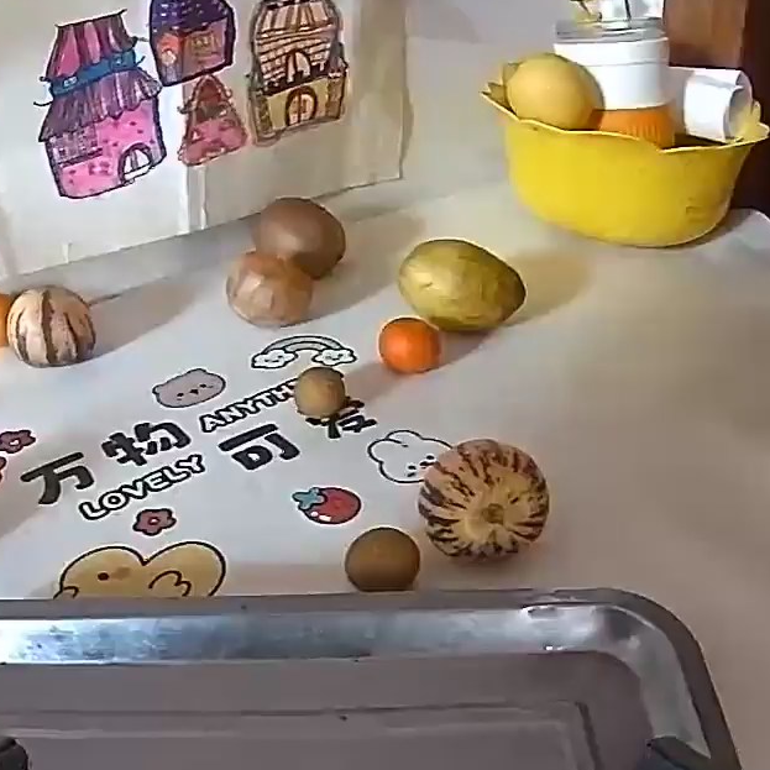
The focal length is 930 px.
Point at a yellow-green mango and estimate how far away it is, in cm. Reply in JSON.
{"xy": [460, 284], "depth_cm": 51.1}
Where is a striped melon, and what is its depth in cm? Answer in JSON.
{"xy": [485, 501], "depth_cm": 36.6}
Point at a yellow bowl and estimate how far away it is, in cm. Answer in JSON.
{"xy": [624, 179], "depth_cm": 56.9}
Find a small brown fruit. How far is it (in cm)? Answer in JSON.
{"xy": [383, 559], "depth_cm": 37.0}
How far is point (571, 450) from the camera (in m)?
0.452
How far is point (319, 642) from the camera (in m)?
0.341
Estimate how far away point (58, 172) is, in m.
0.520
